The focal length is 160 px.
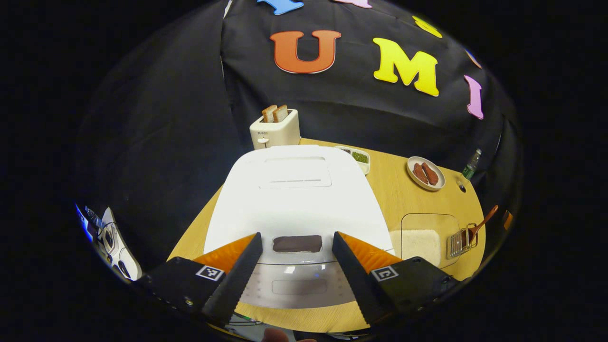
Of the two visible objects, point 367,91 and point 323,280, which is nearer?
point 323,280

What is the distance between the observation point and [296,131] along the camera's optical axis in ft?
1.83

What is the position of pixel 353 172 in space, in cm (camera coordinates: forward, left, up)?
(23.7, -8.1, 0.1)

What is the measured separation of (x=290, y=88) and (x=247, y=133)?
1.276 ft

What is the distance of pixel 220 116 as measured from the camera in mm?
617

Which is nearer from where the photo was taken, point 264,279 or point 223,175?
point 264,279

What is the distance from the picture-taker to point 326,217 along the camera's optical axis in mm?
176

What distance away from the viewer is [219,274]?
6.1 cm

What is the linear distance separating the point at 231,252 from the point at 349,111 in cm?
67.4

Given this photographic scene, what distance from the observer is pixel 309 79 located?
0.53 m

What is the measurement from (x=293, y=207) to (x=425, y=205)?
0.43 metres

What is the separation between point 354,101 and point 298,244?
63.4 centimetres

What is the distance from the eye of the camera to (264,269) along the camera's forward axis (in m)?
0.13

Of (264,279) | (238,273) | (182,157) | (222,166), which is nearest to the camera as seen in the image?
(238,273)

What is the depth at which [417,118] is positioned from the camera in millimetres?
509

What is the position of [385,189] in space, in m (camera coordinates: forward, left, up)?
(0.423, -0.255, -0.060)

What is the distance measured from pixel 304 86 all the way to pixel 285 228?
2.088ft

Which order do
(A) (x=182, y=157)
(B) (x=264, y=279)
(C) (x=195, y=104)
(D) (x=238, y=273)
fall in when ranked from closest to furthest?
(D) (x=238, y=273)
(B) (x=264, y=279)
(C) (x=195, y=104)
(A) (x=182, y=157)

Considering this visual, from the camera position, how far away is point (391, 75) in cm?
42.5

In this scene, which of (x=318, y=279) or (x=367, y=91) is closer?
(x=318, y=279)

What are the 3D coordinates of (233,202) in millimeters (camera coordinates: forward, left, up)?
(194, 98, -48)

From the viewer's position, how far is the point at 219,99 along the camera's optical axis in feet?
1.87

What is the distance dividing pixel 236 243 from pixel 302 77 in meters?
0.68
